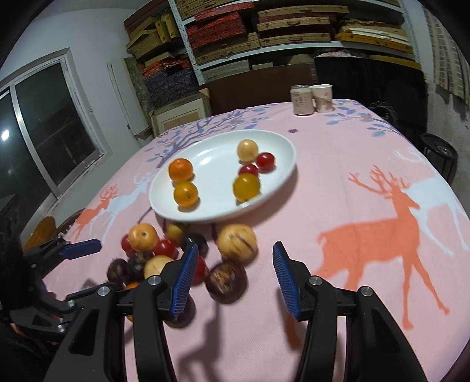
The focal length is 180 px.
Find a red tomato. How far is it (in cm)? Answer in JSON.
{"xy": [265, 161], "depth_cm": 27.4}
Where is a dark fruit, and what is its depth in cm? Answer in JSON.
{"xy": [227, 280], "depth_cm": 15.2}
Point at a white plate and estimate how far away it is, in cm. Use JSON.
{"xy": [213, 157], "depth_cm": 37.9}
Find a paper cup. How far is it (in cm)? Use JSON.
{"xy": [322, 93], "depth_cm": 41.8}
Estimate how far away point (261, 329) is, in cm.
12.5
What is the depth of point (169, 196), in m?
0.305
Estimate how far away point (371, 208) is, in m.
0.179
